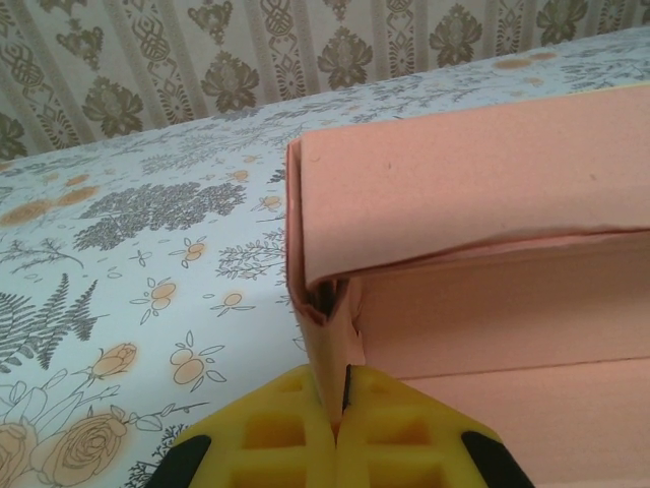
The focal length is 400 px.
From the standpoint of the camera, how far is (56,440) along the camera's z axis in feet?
0.486

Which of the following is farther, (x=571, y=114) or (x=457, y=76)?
(x=457, y=76)

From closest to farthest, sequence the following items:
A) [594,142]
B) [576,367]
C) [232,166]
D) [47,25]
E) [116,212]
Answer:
[594,142], [576,367], [116,212], [232,166], [47,25]

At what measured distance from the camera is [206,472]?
0.184 ft

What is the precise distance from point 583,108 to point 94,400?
19.0 centimetres

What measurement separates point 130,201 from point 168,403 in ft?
0.657

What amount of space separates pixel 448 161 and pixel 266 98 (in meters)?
0.467

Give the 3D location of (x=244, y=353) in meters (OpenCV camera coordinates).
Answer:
(-0.036, 0.046, 0.169)

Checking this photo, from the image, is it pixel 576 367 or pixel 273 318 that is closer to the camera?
pixel 576 367

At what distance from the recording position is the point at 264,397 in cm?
7.7

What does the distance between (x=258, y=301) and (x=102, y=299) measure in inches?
3.57

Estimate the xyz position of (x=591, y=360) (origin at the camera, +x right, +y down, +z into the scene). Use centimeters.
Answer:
(8.7, 3.8, 12.9)

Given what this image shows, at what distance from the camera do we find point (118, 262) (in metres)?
0.239

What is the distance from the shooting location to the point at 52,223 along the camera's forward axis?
297 mm

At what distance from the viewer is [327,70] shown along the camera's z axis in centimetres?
48.3

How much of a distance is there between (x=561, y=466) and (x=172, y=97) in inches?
19.62

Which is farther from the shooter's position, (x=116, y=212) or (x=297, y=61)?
(x=297, y=61)

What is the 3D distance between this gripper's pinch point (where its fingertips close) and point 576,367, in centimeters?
8.9

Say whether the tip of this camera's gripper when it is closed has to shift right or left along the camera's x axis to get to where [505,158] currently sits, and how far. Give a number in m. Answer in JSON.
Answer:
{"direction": "right", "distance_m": 0.026}

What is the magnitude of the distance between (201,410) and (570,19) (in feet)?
2.008

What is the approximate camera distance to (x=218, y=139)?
0.385 meters

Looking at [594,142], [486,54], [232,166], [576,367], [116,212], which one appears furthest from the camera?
[486,54]

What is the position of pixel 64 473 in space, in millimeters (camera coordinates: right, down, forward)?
(-93, 80, 138)

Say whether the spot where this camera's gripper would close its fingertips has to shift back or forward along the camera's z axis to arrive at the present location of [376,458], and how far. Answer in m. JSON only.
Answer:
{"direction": "back", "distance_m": 0.037}

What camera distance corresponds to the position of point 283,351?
0.547 feet

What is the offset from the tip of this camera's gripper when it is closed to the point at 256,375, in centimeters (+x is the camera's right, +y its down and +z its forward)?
(-3.1, 1.8, 6.5)

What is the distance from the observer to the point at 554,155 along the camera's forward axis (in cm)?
6.2
